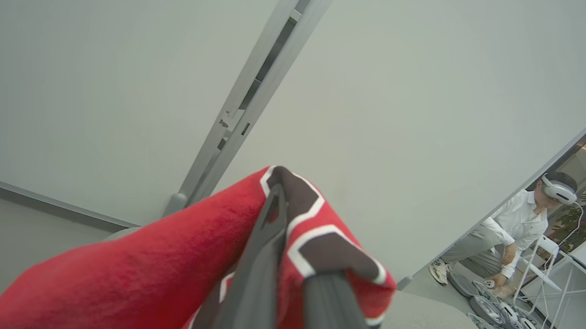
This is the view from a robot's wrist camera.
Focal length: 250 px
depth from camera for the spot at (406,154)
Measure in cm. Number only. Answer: 74.3
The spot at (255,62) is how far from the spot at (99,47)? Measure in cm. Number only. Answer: 30.5
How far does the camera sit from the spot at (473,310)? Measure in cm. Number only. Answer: 184.3
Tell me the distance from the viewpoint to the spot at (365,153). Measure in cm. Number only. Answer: 71.4
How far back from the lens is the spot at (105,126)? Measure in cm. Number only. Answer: 54.0
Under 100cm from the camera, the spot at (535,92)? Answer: Yes
